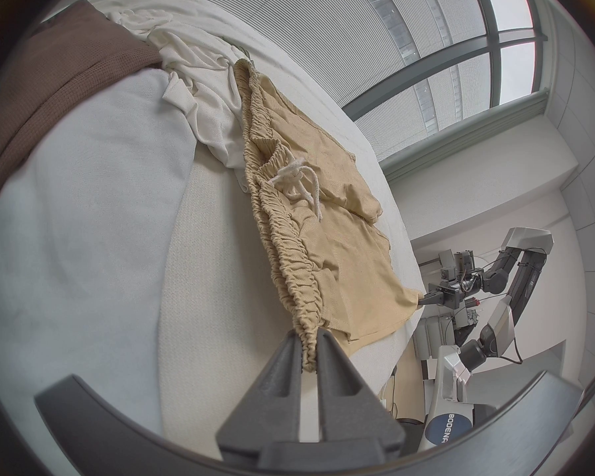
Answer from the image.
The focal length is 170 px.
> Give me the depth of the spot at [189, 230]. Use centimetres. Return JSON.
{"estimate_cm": 11.9}
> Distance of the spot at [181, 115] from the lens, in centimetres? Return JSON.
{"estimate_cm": 11.4}
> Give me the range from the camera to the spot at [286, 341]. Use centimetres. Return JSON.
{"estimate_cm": 7.3}
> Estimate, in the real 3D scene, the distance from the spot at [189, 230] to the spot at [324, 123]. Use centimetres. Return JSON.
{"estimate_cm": 53.4}
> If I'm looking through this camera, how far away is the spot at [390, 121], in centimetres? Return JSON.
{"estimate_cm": 123.4}
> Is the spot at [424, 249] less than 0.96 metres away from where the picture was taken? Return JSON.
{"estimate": false}
